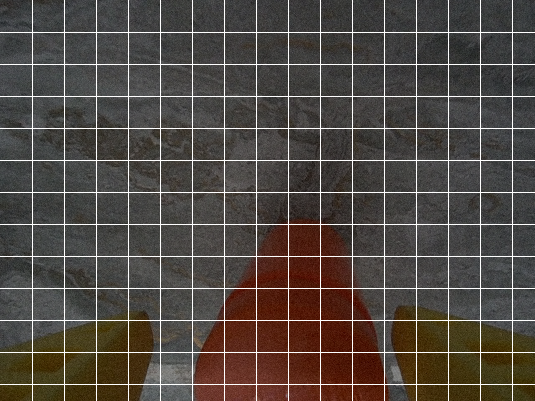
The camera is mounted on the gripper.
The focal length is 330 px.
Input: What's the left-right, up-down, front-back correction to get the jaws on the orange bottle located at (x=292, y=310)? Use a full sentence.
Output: For the tool tip to get to the orange bottle located at (x=292, y=310), move it 0.005 m to the right, 0.014 m up and 0.009 m back.
